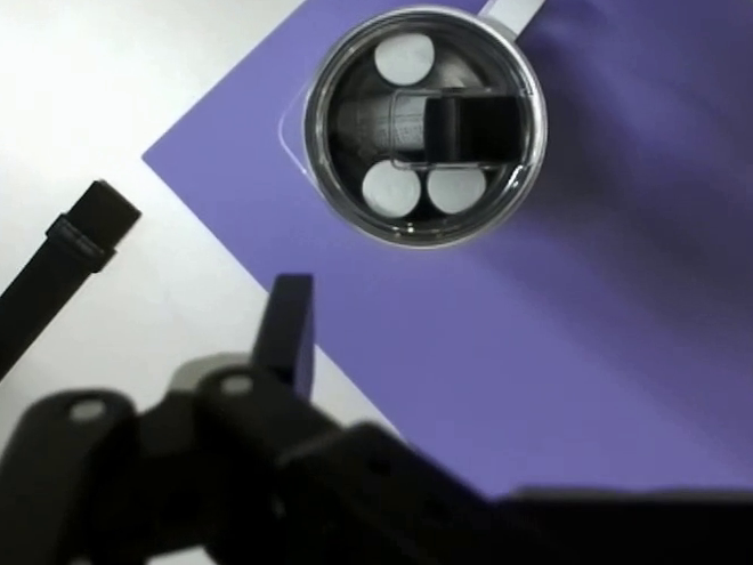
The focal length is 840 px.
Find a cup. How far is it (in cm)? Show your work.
Position in the image: (363, 111)
Edge pixels: (304, 105), (546, 109)
Span in the image = √((546 - 304)² + (109 - 105)²) = 242 px
True span ≈ 8.4 cm
Depth = focal length × true span / span in the image = 840 × 8.4 / 242 = 29.2 cm
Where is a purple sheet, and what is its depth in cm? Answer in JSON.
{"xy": [545, 345], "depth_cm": 40.8}
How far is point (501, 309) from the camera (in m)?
0.405
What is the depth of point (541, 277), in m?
0.403
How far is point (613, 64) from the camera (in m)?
0.389
